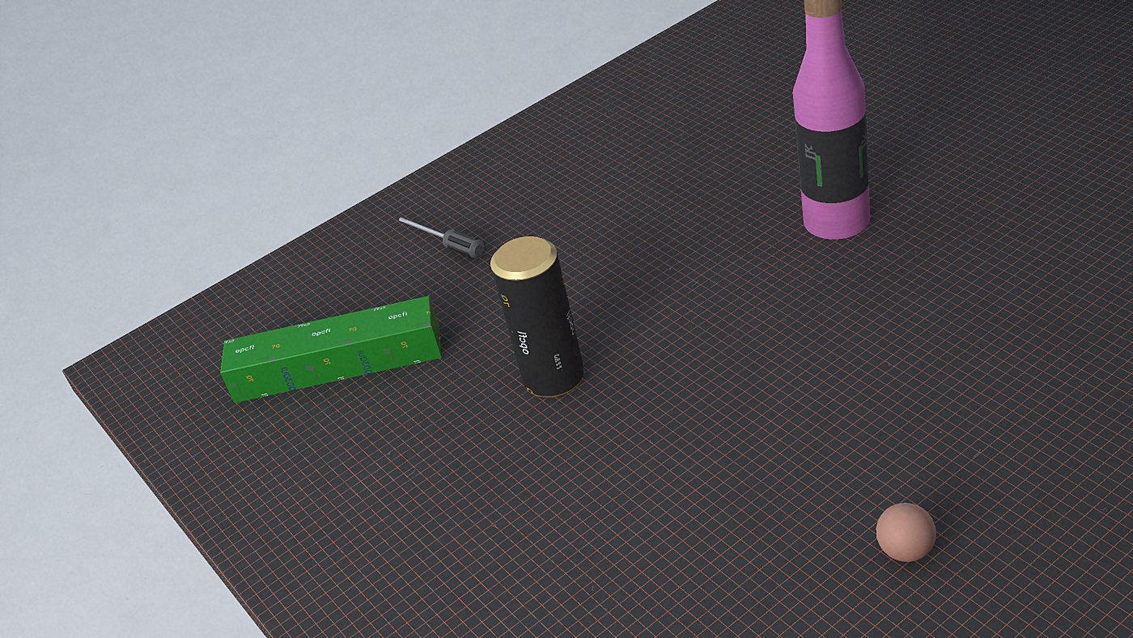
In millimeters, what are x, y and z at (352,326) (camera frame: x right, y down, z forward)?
(-187, 7, 1173)

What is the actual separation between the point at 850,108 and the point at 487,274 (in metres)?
0.367

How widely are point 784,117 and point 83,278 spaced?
5.519 feet

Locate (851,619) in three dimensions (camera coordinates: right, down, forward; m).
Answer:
(0.190, 0.201, 0.895)

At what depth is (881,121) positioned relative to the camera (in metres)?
1.334

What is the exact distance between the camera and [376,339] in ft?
3.791

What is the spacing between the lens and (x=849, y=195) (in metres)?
1.175

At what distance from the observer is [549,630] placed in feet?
3.061

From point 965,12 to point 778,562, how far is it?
78.1 cm

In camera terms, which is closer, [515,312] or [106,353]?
[515,312]

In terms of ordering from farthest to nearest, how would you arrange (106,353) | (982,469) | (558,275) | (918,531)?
(106,353) → (558,275) → (982,469) → (918,531)

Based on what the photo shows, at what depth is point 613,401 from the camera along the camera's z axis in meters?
1.097

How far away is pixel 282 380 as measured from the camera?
3.842 ft

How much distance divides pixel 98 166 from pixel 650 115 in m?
1.861

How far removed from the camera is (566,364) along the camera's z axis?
3.583ft

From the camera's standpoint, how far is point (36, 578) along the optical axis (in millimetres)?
1993

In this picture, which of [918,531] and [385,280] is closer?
[918,531]
